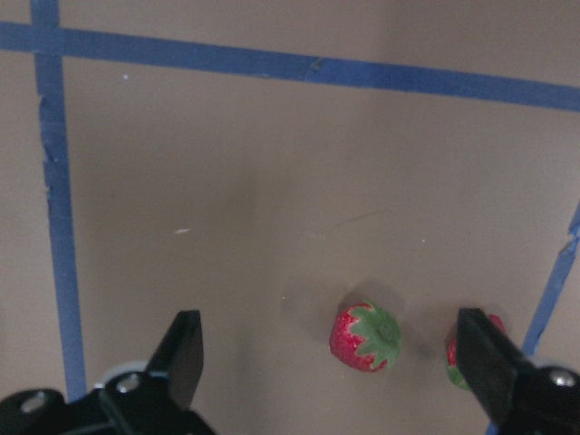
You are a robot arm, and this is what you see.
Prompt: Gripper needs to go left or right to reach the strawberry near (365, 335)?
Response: right

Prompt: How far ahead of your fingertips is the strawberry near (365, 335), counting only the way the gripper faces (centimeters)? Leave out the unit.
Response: 2.1

